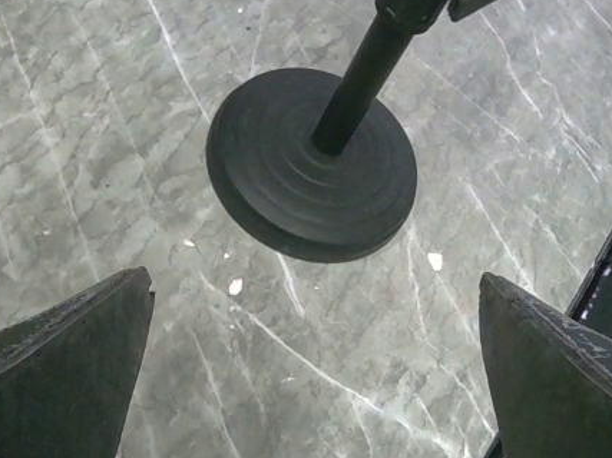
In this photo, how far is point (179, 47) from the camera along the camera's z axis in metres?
0.330

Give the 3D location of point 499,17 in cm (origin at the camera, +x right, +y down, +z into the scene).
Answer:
(14.1, -15.3, 43.7)

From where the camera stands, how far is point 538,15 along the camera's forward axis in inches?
17.90

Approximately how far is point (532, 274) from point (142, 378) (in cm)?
21.1

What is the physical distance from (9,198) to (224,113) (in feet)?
0.340

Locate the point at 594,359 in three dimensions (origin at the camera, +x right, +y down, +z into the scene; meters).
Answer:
(0.043, 0.019, 0.089)

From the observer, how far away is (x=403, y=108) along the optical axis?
0.363 metres

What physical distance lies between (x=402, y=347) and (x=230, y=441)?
91 millimetres

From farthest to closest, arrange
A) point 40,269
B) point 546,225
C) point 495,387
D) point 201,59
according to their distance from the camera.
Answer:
point 546,225, point 201,59, point 40,269, point 495,387

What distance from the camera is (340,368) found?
0.276 metres

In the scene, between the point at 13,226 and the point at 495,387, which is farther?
the point at 13,226

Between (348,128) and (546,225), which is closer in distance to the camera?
(348,128)

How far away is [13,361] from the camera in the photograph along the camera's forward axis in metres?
0.091

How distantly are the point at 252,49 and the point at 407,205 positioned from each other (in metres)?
0.125

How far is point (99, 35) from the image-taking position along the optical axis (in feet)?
1.045

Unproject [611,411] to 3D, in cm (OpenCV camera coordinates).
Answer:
(3.9, 2.3, 7.6)

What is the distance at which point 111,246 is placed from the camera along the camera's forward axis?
0.269 m

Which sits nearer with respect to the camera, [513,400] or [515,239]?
[513,400]

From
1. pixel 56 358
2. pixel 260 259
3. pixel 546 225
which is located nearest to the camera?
pixel 56 358

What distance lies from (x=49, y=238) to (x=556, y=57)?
36.0 centimetres

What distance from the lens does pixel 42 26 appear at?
31.0 cm

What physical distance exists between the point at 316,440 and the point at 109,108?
18.0 cm

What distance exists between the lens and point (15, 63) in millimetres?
295
